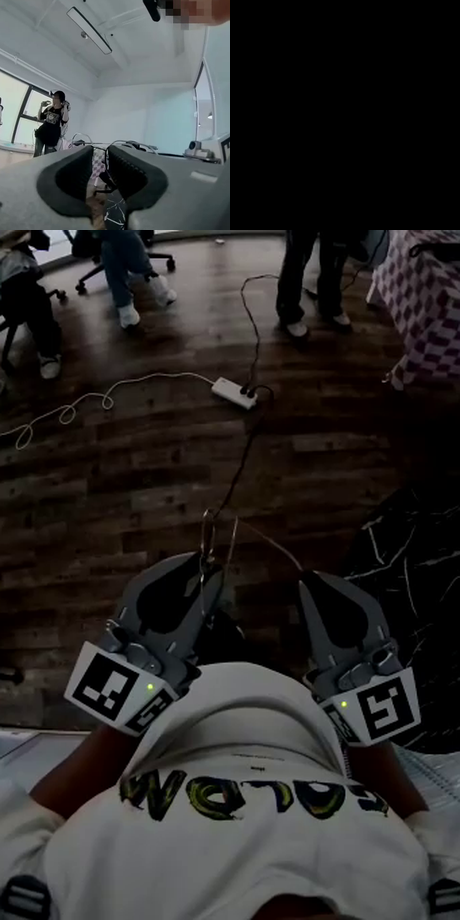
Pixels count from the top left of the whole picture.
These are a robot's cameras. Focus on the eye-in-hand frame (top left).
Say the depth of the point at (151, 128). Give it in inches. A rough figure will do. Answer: 92 inches.
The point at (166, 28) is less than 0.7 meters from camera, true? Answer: No.
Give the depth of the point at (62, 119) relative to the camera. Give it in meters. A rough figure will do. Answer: 1.42 meters.
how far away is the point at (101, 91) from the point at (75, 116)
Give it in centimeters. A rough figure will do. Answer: 128 centimeters.
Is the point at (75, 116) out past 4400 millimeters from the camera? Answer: No.
